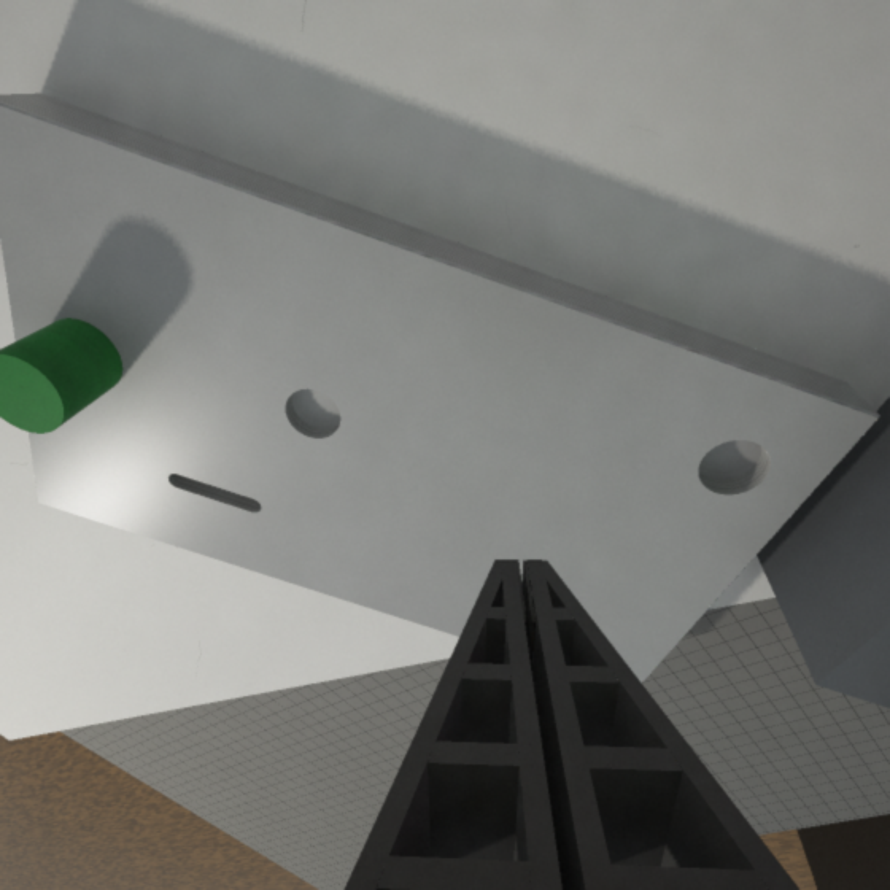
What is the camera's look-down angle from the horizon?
approx. 56 degrees
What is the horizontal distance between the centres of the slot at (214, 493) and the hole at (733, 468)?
approx. 5.9 in
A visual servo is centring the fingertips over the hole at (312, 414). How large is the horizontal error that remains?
approx. 2.3 in
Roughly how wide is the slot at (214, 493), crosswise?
approx. 0.2 in
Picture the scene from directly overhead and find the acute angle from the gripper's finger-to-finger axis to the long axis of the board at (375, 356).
approx. 18 degrees
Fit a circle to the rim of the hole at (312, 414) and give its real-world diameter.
approx. 0.6 in
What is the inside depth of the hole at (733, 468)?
approx. 0.3 in
